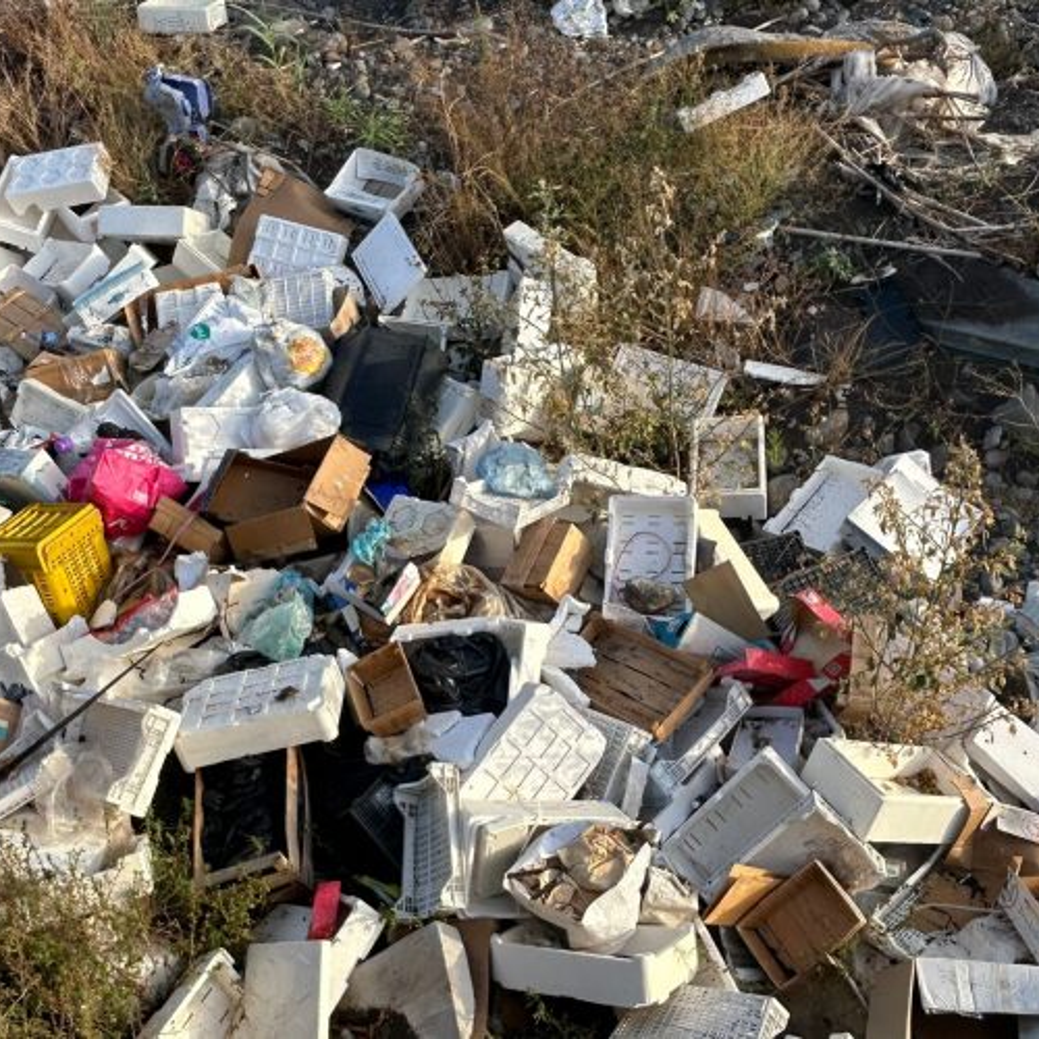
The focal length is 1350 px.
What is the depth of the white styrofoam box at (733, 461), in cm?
453.5
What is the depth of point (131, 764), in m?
3.572
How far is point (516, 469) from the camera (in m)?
4.312
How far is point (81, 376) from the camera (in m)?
4.859
